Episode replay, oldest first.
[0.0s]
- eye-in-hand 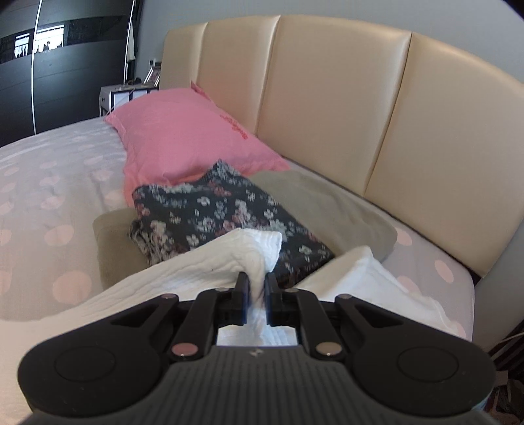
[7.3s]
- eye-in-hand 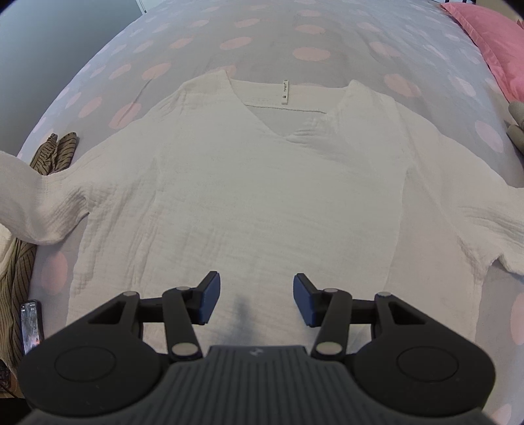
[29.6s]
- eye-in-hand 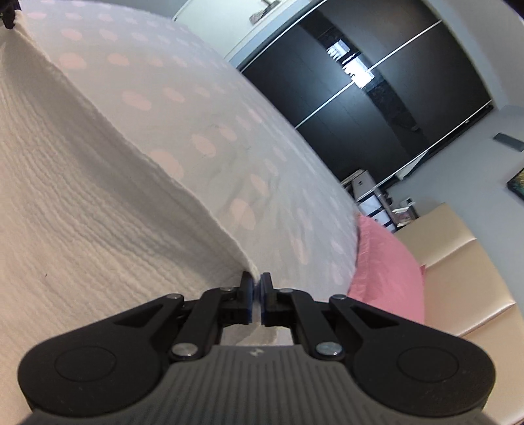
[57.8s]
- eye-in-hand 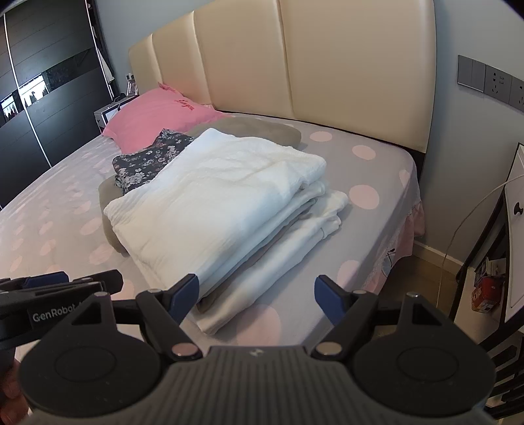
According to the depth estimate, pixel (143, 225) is 410 mm from the camera.
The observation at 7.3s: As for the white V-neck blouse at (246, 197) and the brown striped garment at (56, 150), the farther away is the brown striped garment.
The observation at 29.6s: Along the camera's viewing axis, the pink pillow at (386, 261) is 813 mm out.
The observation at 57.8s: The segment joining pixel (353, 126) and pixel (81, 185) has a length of 1088 mm.
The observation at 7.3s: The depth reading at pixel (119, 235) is 267 mm.
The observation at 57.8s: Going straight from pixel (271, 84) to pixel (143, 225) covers 703 mm.
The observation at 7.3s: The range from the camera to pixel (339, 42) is 405 mm.
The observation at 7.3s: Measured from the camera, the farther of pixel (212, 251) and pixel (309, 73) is pixel (309, 73).
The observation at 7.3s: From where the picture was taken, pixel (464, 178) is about 241 mm away.
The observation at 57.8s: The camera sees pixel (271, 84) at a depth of 816 mm.
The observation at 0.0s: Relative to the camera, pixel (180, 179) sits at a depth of 578 mm.
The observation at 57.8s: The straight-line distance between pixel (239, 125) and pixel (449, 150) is 714 mm.
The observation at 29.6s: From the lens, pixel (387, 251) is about 879 mm away.
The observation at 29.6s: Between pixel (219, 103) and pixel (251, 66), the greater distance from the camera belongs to pixel (251, 66).
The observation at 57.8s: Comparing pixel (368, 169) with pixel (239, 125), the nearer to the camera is pixel (368, 169).
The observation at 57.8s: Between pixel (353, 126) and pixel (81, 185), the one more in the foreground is pixel (353, 126).
